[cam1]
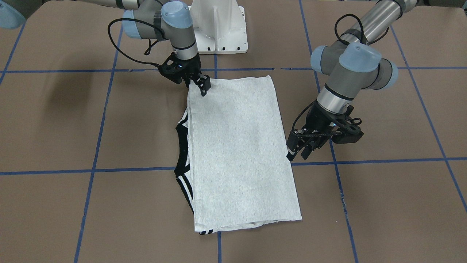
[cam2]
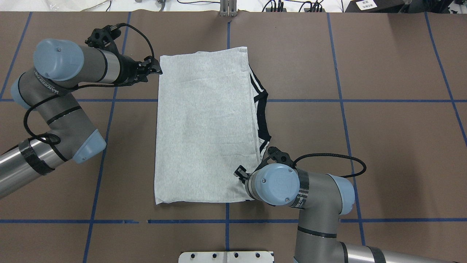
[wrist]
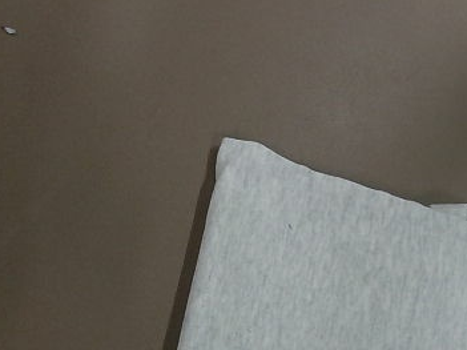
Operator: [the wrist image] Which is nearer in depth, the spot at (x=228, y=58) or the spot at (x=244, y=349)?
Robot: It looks like the spot at (x=244, y=349) is nearer.
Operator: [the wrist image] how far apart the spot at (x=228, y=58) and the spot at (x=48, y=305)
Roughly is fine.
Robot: About 16 cm, straight-line.
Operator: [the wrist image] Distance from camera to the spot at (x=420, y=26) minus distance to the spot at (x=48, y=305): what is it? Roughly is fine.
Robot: It's 14 cm deeper.
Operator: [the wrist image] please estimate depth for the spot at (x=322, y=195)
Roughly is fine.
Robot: Estimated at 32 cm.
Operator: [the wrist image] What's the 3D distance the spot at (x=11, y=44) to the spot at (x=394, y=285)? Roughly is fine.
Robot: My estimate is 22 cm.
